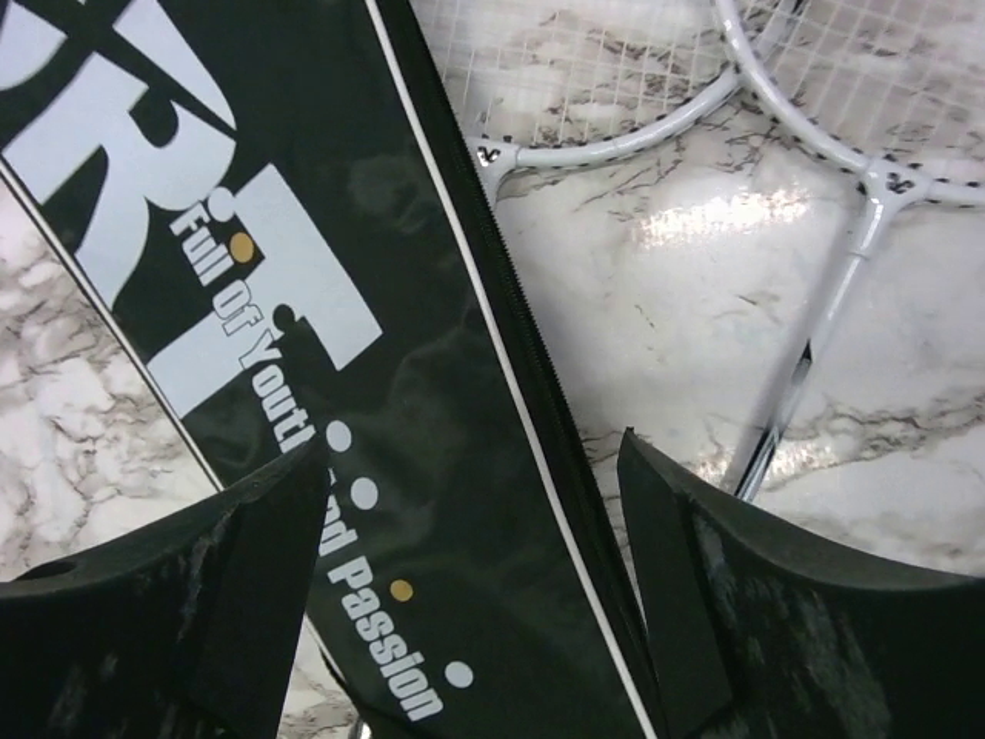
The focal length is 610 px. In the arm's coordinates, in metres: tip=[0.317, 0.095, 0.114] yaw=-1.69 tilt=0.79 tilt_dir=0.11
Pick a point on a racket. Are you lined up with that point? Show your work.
Racket: pixel (873, 83)
Spot straight below the gripper: (520, 410)
Error right in the image ≈ 0.118 m
Error up in the image ≈ 0.110 m
Image right, in the arm's axes = (cos(yaw), sin(yaw)) = (cos(-1.69), sin(-1.69)) = (-0.119, -0.993)
Image up, in the arm's axes = (-sin(yaw), cos(yaw)) = (0.993, -0.119)
Move = error right · image right + error up · image up = 0.118 · (-0.119, -0.993) + 0.110 · (0.993, -0.119) = (0.095, -0.130) m
Goal = tip + move = (0.317, 0.095) + (0.095, -0.130) = (0.412, -0.035) m
Distance to move = √(0.095² + (-0.130)²) = 0.161 m
Lined up (within 0.02 m)? 0.161 ≥ 0.02, so no
